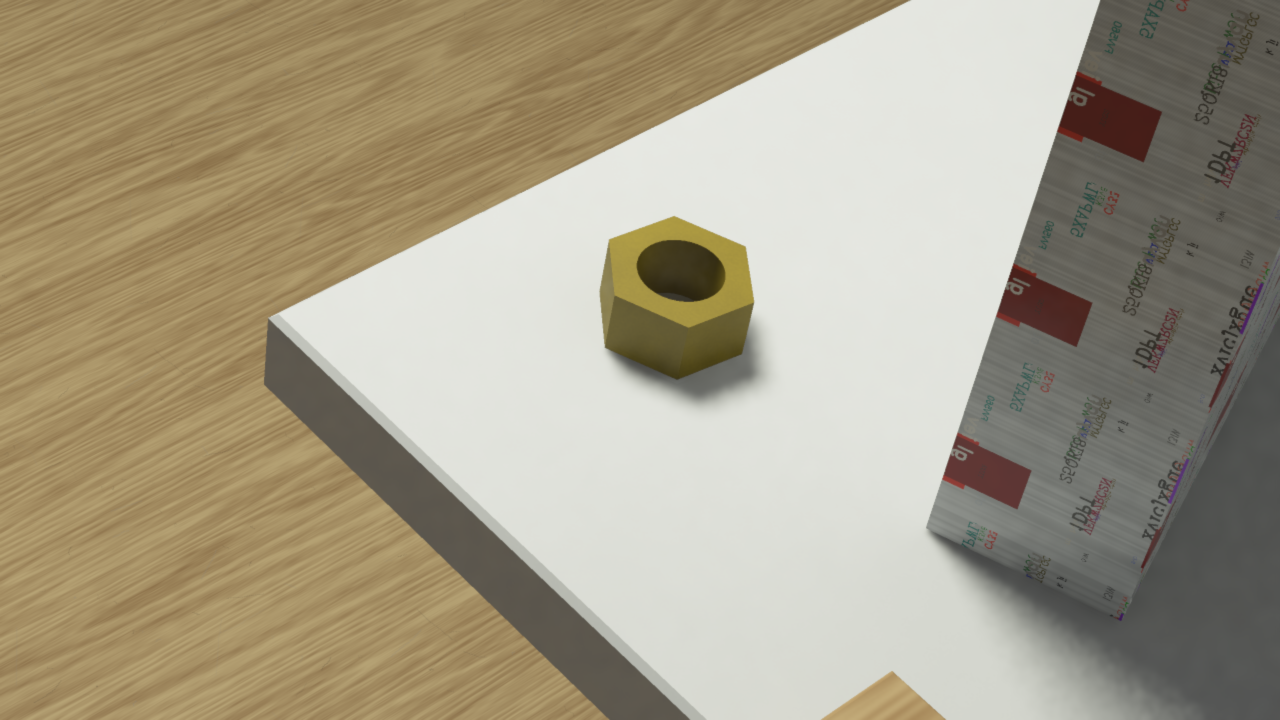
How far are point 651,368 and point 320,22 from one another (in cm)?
120.6

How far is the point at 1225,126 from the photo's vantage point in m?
0.59

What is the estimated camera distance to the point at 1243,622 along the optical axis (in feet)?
2.29

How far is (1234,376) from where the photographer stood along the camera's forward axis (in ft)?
2.23

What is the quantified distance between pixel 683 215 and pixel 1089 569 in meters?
0.17

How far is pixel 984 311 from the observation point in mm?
769

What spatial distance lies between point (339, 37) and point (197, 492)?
0.44 meters

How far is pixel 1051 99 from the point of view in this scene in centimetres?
84.4

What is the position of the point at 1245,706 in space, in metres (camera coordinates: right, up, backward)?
(0.153, -0.088, -0.678)

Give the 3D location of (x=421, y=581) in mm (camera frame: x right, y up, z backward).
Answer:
(-126, -128, -1546)

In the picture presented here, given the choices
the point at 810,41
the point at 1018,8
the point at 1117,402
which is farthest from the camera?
the point at 810,41

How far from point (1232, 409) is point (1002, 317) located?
0.13 meters

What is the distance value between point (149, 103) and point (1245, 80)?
1.32 metres

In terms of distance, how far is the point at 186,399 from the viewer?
1.62 meters

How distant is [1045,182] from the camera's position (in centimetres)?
61.9

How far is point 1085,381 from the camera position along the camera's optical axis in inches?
25.55

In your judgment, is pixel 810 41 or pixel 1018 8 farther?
pixel 810 41

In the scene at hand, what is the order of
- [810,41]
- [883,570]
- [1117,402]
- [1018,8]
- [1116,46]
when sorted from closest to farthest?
1. [1116,46]
2. [1117,402]
3. [883,570]
4. [1018,8]
5. [810,41]

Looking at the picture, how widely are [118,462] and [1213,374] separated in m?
1.05

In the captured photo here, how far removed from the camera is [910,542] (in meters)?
0.70

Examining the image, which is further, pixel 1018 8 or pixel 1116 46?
pixel 1018 8

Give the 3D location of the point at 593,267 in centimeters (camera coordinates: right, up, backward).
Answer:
(-1.3, 2.6, -75.8)

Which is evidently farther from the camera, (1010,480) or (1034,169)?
(1034,169)
